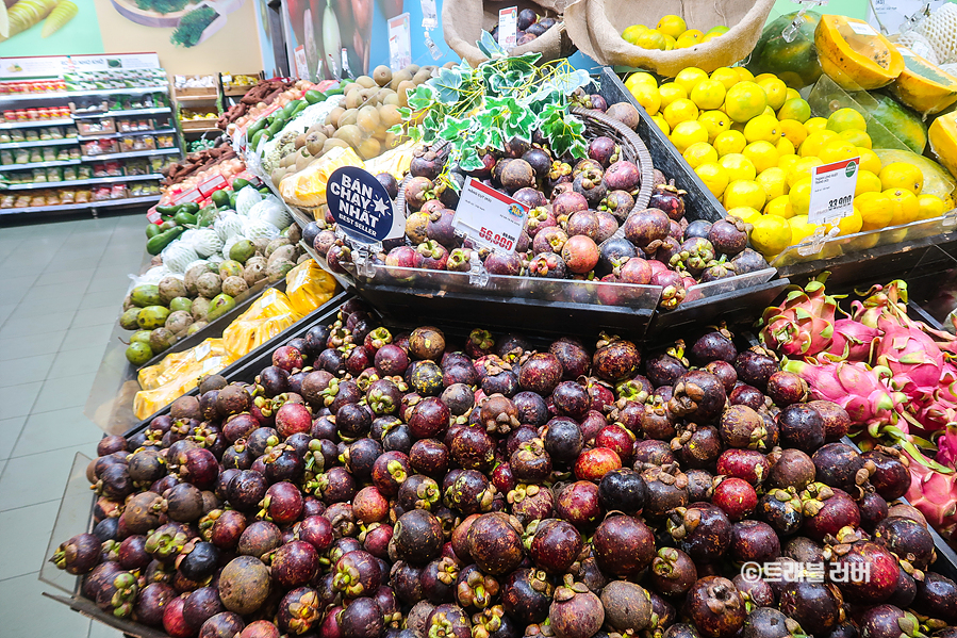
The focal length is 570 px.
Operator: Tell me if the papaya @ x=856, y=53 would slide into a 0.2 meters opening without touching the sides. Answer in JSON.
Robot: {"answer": true}
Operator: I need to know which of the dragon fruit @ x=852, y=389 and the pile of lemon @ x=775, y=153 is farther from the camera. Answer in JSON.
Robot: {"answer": "pile of lemon"}
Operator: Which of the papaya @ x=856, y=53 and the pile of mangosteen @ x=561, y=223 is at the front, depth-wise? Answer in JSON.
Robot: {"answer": "pile of mangosteen"}
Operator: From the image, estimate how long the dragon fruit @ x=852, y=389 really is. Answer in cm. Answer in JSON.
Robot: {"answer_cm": 15.4}
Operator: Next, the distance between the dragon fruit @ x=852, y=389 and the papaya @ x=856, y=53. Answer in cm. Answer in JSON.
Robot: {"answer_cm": 74.2}
